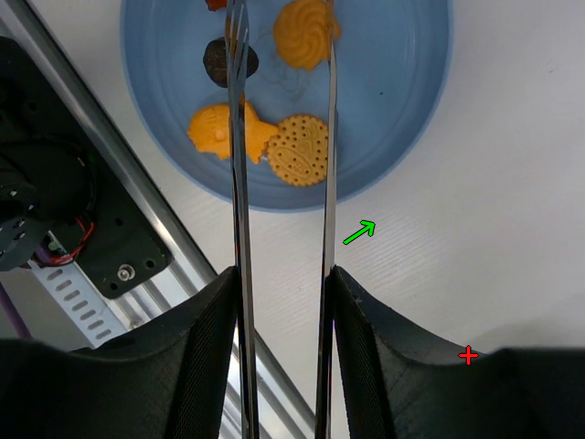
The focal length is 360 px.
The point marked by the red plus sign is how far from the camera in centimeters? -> 6.5
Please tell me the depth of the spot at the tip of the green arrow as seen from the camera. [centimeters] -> 26.3
